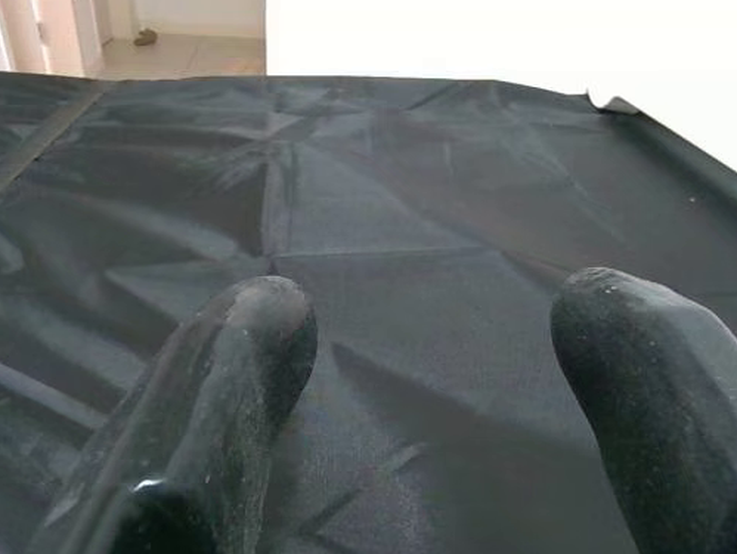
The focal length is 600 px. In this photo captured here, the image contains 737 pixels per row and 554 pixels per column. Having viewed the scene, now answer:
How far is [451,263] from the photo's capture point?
26.0cm

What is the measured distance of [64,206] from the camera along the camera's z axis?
0.911ft

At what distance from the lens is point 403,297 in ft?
0.761

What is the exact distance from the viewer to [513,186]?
0.357 meters

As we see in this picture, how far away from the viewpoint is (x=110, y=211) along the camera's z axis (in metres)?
0.275

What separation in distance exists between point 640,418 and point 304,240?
20.6 centimetres

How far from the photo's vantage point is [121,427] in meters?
0.063

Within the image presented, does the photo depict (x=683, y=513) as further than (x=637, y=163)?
No

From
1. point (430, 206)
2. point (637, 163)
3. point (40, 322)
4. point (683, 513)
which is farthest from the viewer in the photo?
point (637, 163)

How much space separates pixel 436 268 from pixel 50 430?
0.154 meters

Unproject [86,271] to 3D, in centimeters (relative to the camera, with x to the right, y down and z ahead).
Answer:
(-10.7, -0.2, 23.0)

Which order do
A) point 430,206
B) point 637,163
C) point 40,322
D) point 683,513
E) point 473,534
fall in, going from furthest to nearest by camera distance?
point 637,163, point 430,206, point 40,322, point 473,534, point 683,513

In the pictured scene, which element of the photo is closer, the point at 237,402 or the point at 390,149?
the point at 237,402

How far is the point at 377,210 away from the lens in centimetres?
30.2

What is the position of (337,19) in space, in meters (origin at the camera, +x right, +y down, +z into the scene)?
(-0.026, -0.224, 0.519)

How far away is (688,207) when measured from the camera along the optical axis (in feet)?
1.177

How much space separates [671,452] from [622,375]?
0.040ft

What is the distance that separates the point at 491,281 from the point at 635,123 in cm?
32.8

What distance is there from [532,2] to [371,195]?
1.047ft

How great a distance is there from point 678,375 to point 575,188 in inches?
12.64

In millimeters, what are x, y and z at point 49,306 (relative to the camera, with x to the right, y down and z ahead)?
(-109, 10, 209)

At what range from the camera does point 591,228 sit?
31.6 centimetres

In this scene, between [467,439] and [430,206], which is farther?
[430,206]
